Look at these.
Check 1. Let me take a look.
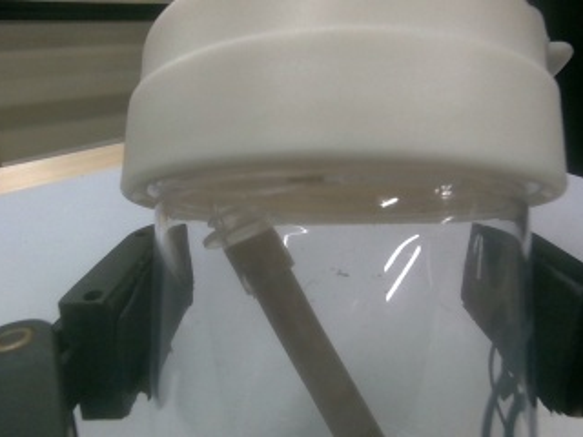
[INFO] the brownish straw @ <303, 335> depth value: 6.2cm
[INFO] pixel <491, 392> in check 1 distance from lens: 6.6cm
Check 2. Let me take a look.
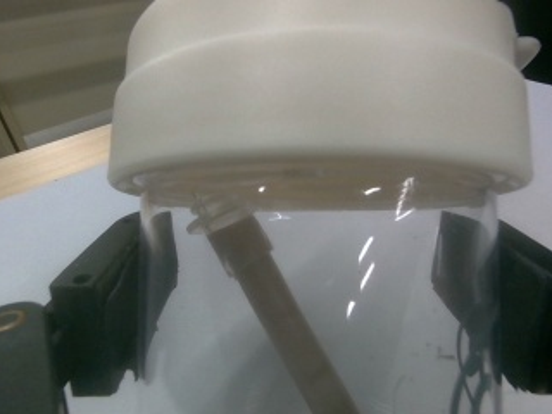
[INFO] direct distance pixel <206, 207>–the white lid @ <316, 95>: 2.6cm
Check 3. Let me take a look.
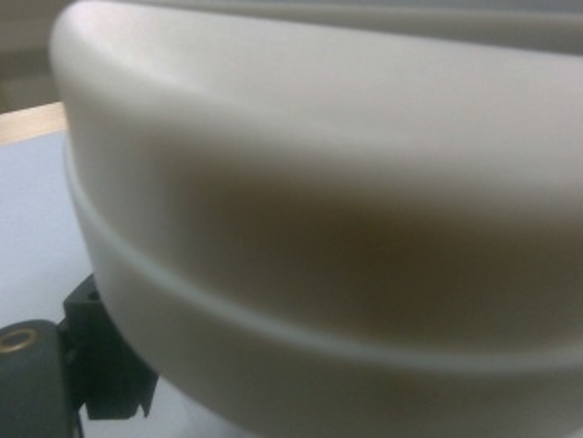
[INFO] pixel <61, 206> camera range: 19.5cm
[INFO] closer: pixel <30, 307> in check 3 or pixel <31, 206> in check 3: pixel <30, 307> in check 3
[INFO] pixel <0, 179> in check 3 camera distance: 20.9cm
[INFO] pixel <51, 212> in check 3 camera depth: 19.1cm
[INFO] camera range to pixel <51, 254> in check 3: 17.0cm
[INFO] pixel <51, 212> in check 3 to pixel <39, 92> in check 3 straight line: 126.9cm
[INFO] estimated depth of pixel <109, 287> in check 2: 6.6cm
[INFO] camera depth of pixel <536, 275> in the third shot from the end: 7.4cm
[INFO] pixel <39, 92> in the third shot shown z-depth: 120.9cm
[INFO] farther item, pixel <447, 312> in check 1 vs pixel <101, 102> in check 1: pixel <101, 102> in check 1
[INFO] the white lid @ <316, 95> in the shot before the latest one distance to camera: 5.5cm
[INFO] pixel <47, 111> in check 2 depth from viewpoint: 119.9cm
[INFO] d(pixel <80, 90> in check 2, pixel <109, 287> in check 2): 139.6cm
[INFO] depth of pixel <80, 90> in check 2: 124.2cm
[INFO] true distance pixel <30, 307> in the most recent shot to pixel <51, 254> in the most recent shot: 2.8cm
